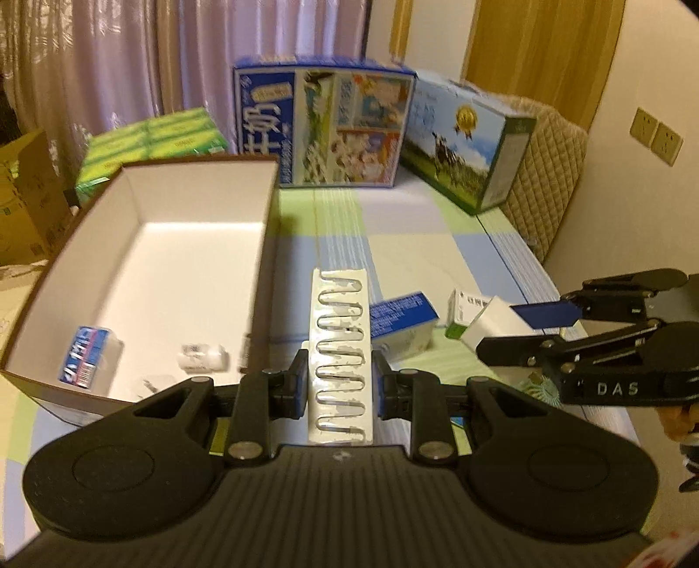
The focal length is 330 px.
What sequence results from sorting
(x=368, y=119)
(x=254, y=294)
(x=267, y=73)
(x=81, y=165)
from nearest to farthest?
1. (x=254, y=294)
2. (x=267, y=73)
3. (x=368, y=119)
4. (x=81, y=165)

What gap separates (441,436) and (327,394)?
0.07m

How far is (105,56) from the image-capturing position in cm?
89.3

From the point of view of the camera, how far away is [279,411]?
0.333 ft

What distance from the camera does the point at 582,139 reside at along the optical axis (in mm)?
670

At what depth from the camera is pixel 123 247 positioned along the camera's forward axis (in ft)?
1.37

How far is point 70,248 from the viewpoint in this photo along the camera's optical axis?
28.1cm

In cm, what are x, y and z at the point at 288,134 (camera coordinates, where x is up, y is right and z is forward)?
(23.1, -8.7, 48.6)

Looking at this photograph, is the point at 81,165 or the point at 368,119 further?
the point at 81,165

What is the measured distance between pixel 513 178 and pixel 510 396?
1.998 ft

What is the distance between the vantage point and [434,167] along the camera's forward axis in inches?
23.50

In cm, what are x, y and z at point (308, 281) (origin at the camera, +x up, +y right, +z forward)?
(-0.4, -4.4, 42.3)

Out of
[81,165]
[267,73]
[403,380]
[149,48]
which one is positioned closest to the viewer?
[403,380]

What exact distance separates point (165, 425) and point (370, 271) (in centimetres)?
39.5

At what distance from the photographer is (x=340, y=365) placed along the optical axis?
13.8 centimetres

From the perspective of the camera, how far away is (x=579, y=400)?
0.360ft

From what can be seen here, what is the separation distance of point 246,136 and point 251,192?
0.356ft

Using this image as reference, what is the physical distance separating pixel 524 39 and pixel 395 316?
0.72m

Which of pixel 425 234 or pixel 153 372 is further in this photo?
pixel 425 234

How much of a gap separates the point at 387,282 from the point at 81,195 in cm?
49.1

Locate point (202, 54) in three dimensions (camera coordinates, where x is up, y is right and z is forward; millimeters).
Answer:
(943, -589, 1048)

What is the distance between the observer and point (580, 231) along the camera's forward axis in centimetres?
82.9

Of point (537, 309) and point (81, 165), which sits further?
point (81, 165)
